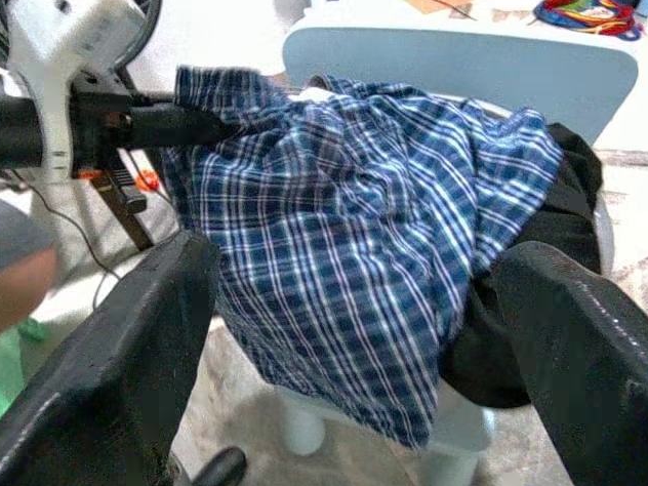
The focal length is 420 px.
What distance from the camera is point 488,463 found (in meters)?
0.730

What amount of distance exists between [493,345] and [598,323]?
0.178 meters

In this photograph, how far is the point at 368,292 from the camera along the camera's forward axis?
24.3cm

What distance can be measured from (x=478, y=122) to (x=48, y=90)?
0.278 m

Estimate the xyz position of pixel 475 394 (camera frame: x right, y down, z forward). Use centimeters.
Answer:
(8.9, 8.9, 24.7)

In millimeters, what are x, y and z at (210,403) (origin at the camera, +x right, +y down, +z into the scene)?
(-232, 329, 854)

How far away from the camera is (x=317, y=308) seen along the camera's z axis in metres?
0.247

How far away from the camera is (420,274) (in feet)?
0.823

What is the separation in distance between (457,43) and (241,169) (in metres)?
0.286

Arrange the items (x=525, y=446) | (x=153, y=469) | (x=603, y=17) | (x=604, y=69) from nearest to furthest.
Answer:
(x=153, y=469), (x=604, y=69), (x=525, y=446), (x=603, y=17)

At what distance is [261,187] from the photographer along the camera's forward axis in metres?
0.266

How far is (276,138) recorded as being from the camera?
284 mm

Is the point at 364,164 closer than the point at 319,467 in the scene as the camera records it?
Yes

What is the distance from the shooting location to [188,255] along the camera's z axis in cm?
8.4

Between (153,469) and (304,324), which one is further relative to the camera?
(304,324)

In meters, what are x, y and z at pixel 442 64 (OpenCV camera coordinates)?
(0.124, -0.187, 0.433)

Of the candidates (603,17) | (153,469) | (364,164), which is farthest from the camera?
(603,17)

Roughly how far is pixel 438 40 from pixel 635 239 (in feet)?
2.737

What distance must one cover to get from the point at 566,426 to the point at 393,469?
2.549 ft

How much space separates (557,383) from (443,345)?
17.0cm

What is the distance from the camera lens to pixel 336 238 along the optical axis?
0.262 meters

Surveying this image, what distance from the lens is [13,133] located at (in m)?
0.205

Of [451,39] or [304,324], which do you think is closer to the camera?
[304,324]
